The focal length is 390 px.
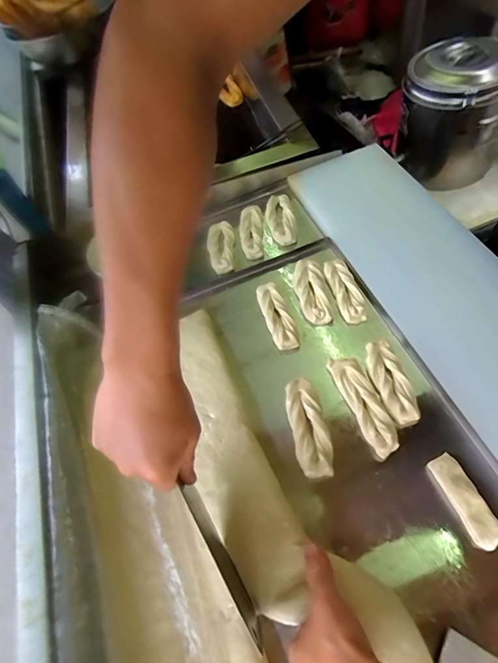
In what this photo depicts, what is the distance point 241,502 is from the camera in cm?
43.3

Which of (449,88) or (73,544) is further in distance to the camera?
(449,88)

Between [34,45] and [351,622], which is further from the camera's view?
[34,45]

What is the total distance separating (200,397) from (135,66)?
36.5cm

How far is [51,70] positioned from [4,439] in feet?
5.962

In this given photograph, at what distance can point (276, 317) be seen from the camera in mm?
594

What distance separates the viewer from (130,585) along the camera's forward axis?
417 millimetres

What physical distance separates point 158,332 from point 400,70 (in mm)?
1954

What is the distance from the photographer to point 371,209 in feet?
2.364

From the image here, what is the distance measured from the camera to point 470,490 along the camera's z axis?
409 millimetres

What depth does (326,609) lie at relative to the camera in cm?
31.2

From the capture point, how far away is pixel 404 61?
66.82 inches

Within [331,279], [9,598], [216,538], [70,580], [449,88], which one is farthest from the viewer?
[9,598]

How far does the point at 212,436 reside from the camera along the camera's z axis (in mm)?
494

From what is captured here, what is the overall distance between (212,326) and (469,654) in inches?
17.73

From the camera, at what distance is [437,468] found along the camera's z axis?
435 millimetres

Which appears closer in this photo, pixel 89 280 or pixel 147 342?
pixel 147 342

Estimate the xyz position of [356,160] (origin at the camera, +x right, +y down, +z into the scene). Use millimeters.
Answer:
(199, -318, 731)

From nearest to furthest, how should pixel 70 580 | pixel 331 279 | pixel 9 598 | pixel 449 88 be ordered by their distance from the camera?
pixel 70 580, pixel 331 279, pixel 449 88, pixel 9 598

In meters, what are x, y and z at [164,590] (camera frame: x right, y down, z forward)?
(-0.085, 0.261, 0.395)

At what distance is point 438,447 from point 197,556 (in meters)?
0.486

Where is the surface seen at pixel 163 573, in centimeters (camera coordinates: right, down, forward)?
(-8.7, 24.8, 40.3)
